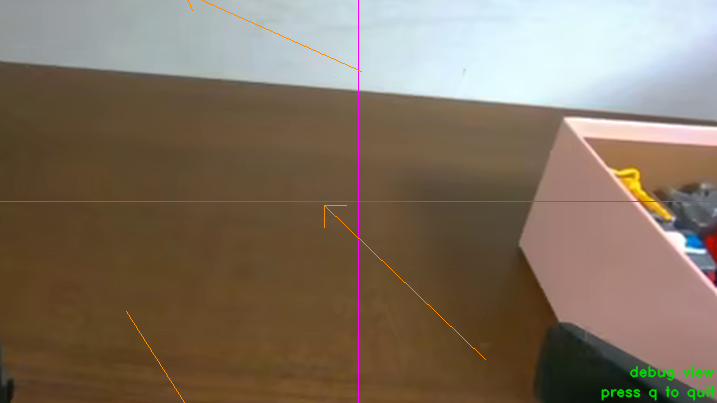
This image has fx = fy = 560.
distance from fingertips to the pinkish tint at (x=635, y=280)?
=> 242 mm
